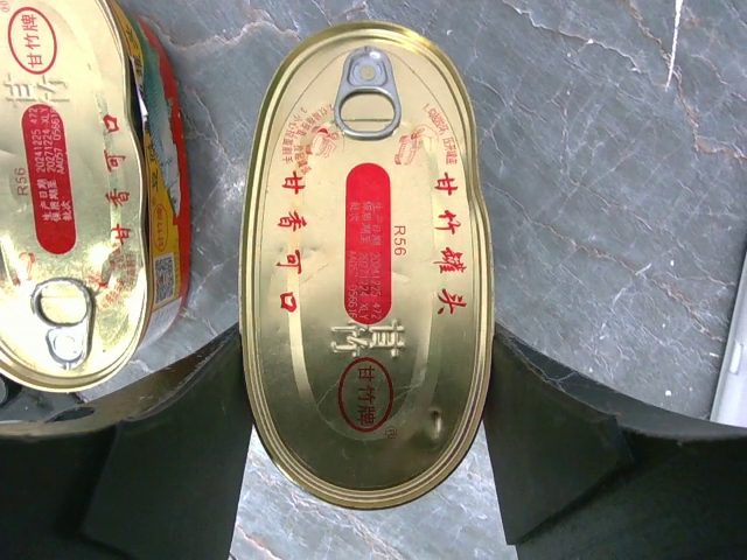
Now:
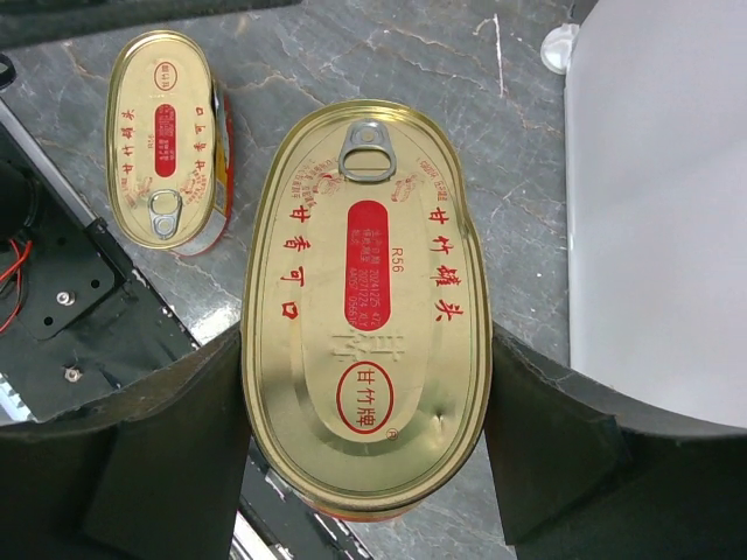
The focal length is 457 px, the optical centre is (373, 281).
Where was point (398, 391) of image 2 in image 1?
moved
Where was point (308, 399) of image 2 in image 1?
moved
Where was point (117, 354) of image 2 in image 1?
hidden
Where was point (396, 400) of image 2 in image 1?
moved
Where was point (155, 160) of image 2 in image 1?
[36, 220]
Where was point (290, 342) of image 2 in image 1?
moved
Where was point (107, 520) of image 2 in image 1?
on the gripper
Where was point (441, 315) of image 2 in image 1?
moved
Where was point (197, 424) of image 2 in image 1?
on the gripper
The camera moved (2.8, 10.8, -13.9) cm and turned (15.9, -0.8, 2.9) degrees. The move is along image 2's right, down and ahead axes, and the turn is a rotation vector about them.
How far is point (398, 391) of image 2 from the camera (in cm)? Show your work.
Same point in image 1: it moved, so can't triangulate
Estimated depth ≈ 12.3 cm
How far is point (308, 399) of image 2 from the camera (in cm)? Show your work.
Same point in image 1: it moved, so can't triangulate
Estimated depth ≈ 12.2 cm
